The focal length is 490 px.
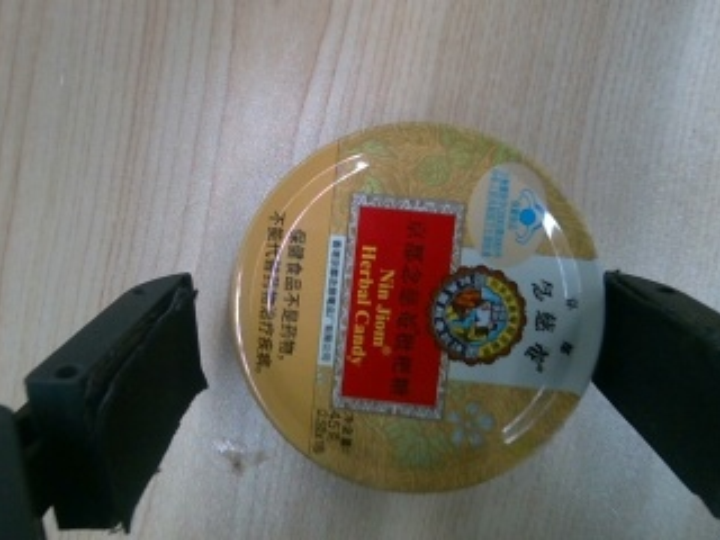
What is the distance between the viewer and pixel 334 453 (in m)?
0.094

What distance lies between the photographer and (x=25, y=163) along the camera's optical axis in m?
0.117

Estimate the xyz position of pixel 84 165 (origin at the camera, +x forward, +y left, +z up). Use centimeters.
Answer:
(11.6, 6.7, 2.6)

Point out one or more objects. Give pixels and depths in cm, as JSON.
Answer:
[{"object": "round yellow-and-red candy tin", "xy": [417, 304], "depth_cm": 9.2}]

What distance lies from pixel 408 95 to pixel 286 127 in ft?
0.096

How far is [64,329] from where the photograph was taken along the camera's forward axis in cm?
11.9

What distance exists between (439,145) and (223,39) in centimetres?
6.0

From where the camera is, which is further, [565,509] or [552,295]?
[565,509]

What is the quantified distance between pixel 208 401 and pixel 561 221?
9.0 centimetres

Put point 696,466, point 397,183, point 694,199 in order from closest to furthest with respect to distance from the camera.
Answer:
point 696,466
point 397,183
point 694,199

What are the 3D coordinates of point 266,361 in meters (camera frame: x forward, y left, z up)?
(0.093, 0.018, -0.017)

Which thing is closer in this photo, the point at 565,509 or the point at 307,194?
the point at 307,194

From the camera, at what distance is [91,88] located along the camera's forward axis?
0.115 meters

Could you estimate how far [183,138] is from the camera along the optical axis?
115mm

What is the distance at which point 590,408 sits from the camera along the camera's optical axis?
116 millimetres

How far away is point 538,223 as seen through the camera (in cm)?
9.2

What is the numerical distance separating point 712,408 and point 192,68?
120 mm

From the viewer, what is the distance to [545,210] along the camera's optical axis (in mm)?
92
